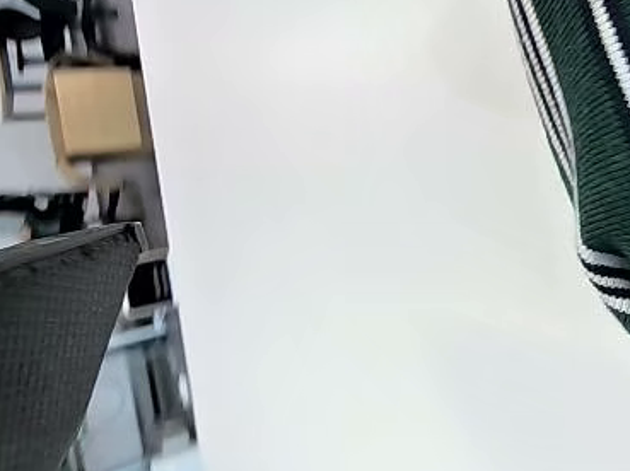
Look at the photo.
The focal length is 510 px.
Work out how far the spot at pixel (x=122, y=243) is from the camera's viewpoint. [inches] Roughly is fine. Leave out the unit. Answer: 4
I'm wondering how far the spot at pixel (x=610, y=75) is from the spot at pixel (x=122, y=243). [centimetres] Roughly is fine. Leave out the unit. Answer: 9
